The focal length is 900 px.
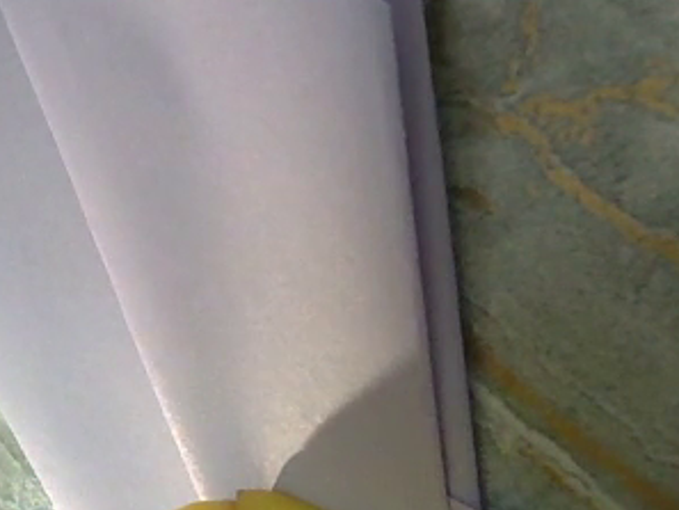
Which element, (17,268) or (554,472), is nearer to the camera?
(554,472)

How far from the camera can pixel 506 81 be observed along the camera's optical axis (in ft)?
0.21

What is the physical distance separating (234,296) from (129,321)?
0.02 metres

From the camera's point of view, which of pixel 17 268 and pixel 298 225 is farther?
pixel 17 268

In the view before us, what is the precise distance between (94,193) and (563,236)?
0.185 ft

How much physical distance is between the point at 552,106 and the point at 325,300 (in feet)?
0.09

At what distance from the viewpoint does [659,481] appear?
0.07m

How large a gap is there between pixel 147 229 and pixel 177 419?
0.073 ft

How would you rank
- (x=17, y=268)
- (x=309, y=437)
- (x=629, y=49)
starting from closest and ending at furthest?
(x=629, y=49), (x=309, y=437), (x=17, y=268)

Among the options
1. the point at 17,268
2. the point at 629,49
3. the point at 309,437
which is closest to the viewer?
the point at 629,49

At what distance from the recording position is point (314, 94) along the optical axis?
73 mm

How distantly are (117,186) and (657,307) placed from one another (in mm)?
58

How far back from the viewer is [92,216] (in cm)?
10.2

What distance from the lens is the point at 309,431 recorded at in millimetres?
85

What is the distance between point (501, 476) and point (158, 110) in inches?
1.82

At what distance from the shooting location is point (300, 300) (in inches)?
3.18

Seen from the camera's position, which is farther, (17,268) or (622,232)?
(17,268)

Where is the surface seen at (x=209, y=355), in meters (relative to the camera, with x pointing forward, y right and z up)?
(0.093, -0.014, -0.010)

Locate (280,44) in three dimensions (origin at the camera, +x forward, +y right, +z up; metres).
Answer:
(0.074, -0.005, 0.018)

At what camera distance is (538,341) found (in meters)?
0.07

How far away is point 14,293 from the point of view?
0.12m

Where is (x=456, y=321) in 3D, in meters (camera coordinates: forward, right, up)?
(0.072, 0.009, -0.005)

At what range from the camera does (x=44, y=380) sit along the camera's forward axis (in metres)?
0.12
